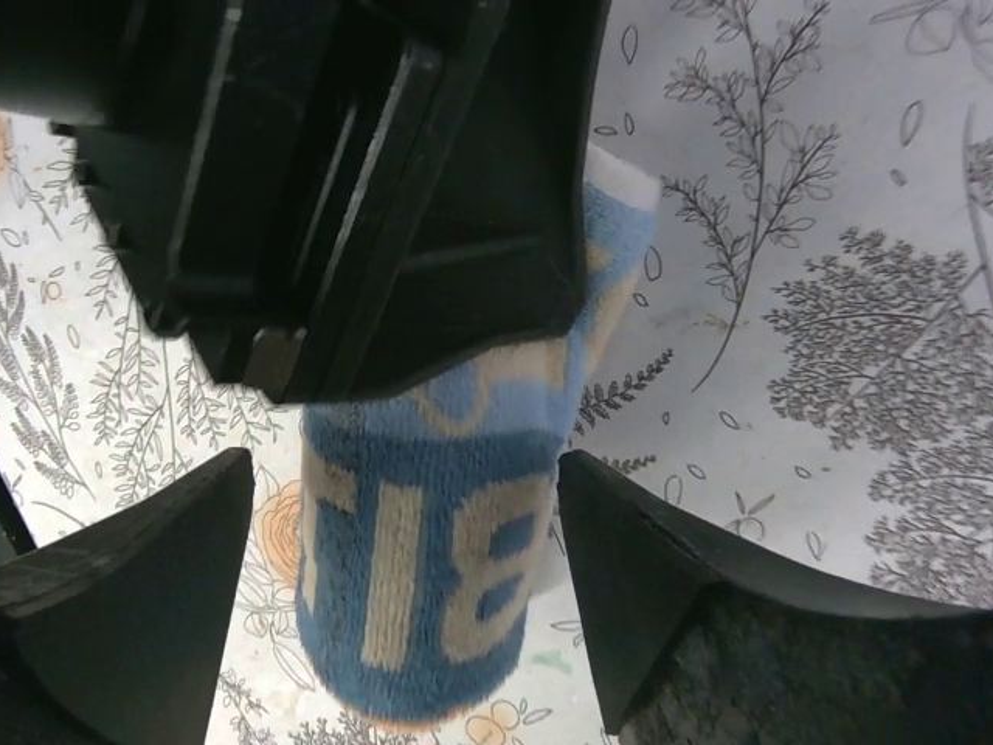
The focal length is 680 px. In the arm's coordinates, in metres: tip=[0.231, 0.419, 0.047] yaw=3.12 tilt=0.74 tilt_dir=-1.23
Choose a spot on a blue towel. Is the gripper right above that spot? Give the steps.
Blue towel: pixel (432, 461)
Where the gripper would land: (403, 459)
Gap right in the image ≈ 0.012 m
Gap up in the image ≈ 0.006 m
Image right, in the arm's axes = (cos(yaw), sin(yaw)) = (cos(3.12), sin(3.12)) = (-1.000, 0.022)
Image up, in the arm's axes = (-sin(yaw), cos(yaw)) = (-0.022, -1.000)
Move = gap right · image right + gap up · image up = 0.012 · (-1.000, 0.022) + 0.006 · (-0.022, -1.000) = (-0.012, -0.006) m
Goal = tip + move = (0.231, 0.419) + (-0.012, -0.006) = (0.219, 0.413) m
Length of the move = √((-0.012)² + (-0.006)²) = 0.013 m
Lined up (within 0.02 m)? 0.013 < 0.02, so yes
